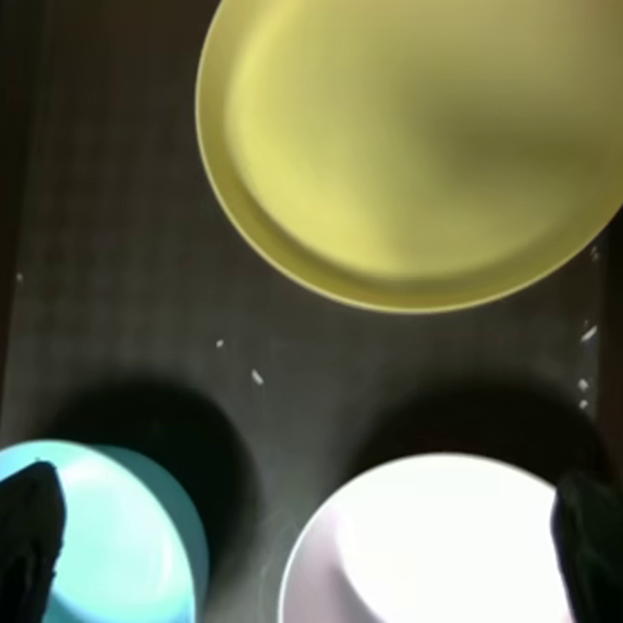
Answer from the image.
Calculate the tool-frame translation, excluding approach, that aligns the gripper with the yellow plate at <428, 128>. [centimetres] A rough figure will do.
5 cm to the right, 4 cm up
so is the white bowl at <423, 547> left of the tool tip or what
no
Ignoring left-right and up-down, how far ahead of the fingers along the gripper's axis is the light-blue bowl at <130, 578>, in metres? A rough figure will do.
0.11 m
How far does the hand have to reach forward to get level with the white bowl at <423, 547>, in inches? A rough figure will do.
4 in
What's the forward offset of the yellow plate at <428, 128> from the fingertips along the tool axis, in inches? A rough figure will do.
7 in
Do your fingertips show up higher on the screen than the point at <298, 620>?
yes
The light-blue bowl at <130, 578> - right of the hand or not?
no
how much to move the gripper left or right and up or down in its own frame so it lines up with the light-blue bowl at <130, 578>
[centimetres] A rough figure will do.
8 cm to the left, 15 cm down
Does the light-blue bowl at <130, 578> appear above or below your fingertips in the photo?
below
